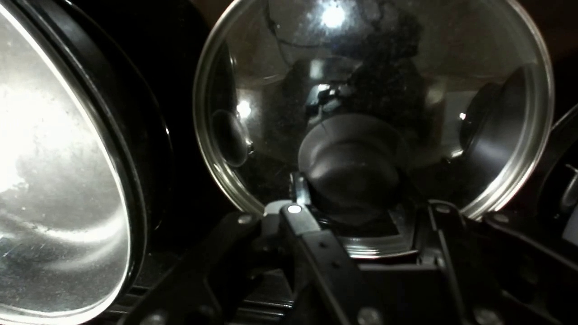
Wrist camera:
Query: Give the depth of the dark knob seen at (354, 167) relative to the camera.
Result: Approx. 146 mm.
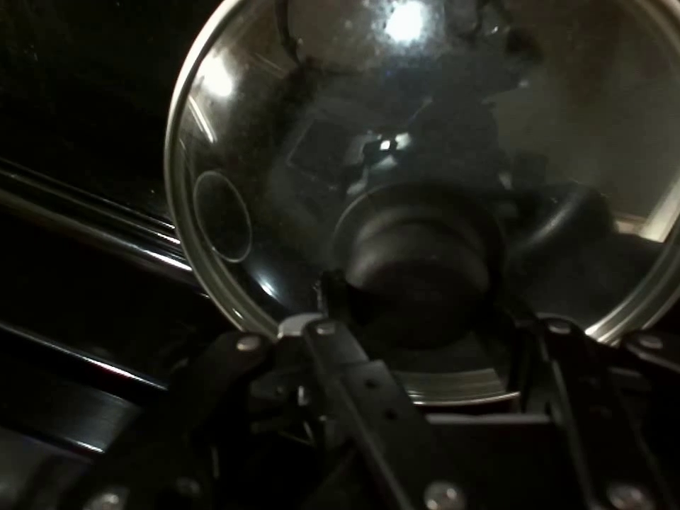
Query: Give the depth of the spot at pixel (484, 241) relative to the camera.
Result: Approx. 166 mm.
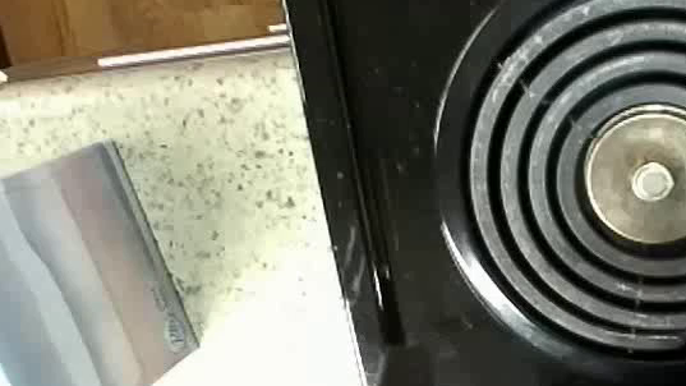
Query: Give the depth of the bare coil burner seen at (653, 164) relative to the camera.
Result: Approx. 354 mm.
